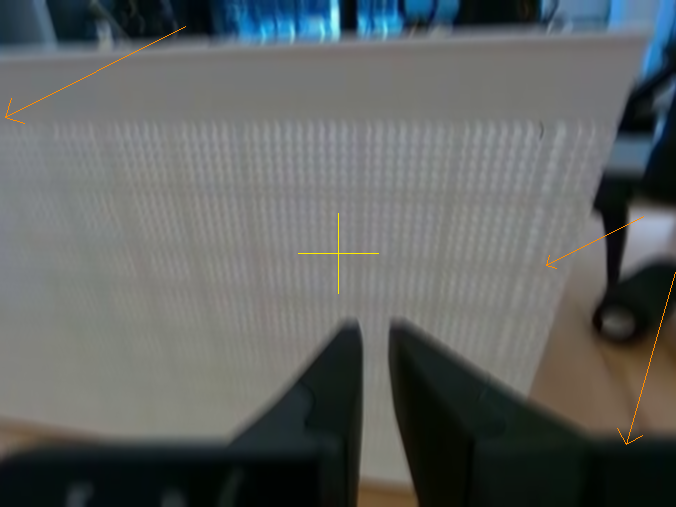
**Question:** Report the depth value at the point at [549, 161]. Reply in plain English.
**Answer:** The image puts the point at [549, 161] at a depth of 0.143 m.

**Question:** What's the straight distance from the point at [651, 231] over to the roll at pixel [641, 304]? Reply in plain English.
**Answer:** Between the point at [651, 231] and the roll at pixel [641, 304], the distance is 0.259 m.

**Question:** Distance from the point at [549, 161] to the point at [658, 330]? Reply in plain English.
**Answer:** Between the point at [658, 330] and the point at [549, 161], the distance is 0.306 m.

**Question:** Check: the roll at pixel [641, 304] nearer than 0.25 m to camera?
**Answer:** no

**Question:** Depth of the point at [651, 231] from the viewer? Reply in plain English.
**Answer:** The depth of the point at [651, 231] is 0.539 m.

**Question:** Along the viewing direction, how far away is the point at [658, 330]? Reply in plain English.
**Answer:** The camera is separated from the point at [658, 330] by 0.366 m.

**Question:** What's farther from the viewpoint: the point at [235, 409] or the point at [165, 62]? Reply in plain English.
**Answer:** Of the pair the point at [235, 409] and the point at [165, 62], the one farther out is the point at [235, 409].

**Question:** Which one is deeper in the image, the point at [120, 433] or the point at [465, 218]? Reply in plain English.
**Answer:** Comparing the point at [465, 218] with the point at [120, 433], the object at greater depth is the point at [120, 433].

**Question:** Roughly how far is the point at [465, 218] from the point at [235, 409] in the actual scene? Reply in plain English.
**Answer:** The Euclidean distance from the point at [465, 218] to the point at [235, 409] measures 0.155 m.

